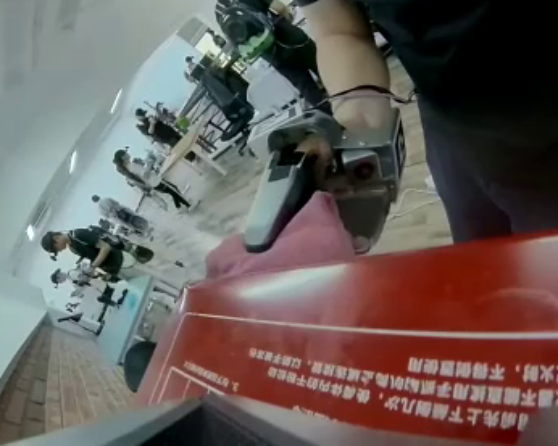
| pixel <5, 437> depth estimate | 15.6 centimeters. |
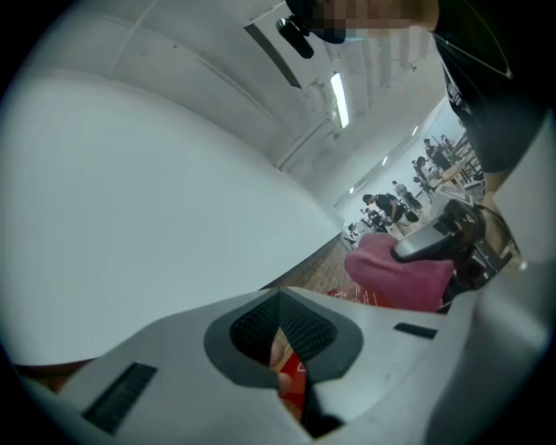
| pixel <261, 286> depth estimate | 35.0 centimeters. |
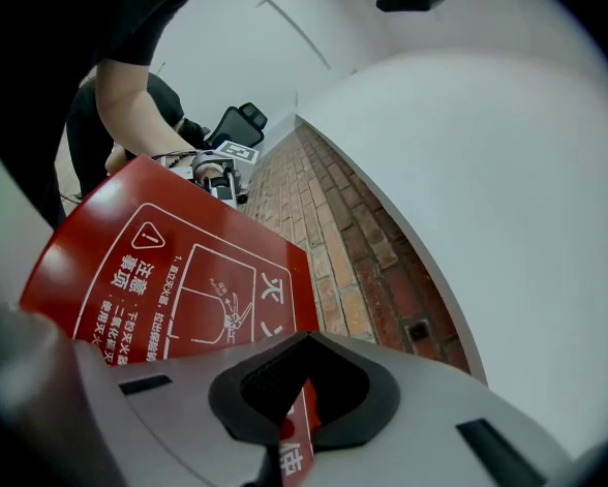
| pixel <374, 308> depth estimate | 30.4 centimeters. |
